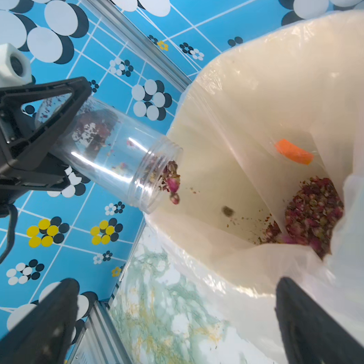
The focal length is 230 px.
Input: how far forward must the claw go to be level with the bin near column 256, row 76
A) 99 mm
B) 217 mm
Output: B) 217 mm
Input: Specify the displacement of the fingertips to the jar near column 113, row 157, resolved along the gripper's left-right, up-down and forward-back axes.
A) 49 mm right, then 4 mm up, then 110 mm forward
B) 49 mm left, then 4 mm up, then 110 mm forward
Output: B) 49 mm left, then 4 mm up, then 110 mm forward
Input: How far is the bin near column 256, row 76 displaced vertically from the end effector's aim, in the end effector frame?
A) 49 mm down
B) 49 mm up
Output: B) 49 mm up
